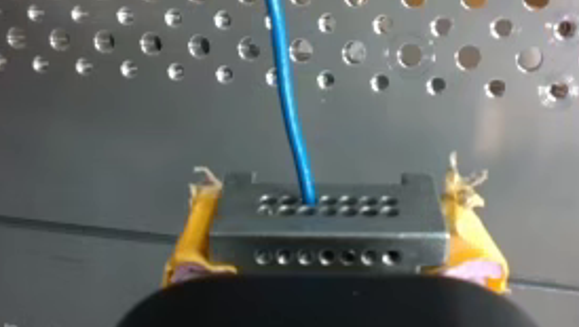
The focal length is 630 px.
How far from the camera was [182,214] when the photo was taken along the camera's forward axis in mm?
264

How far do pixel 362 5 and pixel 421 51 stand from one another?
0.087 feet

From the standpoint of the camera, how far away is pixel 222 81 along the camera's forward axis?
9.68 inches

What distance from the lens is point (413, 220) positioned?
0.375ft

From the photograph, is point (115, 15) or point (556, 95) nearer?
point (556, 95)

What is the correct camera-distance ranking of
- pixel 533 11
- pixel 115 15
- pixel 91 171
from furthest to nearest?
pixel 91 171 → pixel 115 15 → pixel 533 11

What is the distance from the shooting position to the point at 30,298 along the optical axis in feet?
0.972

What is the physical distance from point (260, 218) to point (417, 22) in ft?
0.418

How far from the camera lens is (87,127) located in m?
0.267

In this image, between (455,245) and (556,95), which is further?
(556,95)

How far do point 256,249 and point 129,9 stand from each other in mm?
163

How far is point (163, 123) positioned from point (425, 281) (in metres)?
0.188

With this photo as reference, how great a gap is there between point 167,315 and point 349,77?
0.530 feet

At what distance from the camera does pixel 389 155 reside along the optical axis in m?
0.233

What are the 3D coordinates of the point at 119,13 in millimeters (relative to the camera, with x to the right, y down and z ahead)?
(-66, -58, 251)

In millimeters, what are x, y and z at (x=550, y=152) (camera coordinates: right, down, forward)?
(91, -4, 216)

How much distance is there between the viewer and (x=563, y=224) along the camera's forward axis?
0.724 ft

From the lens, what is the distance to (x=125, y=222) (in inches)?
10.73

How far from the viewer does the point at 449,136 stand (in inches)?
8.86

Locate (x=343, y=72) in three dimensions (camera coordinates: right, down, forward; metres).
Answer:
(0.020, -0.033, 0.231)

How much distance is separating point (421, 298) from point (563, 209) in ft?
0.522

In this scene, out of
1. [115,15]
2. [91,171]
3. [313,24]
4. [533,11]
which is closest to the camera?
[533,11]

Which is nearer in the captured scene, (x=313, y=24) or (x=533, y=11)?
(x=533, y=11)
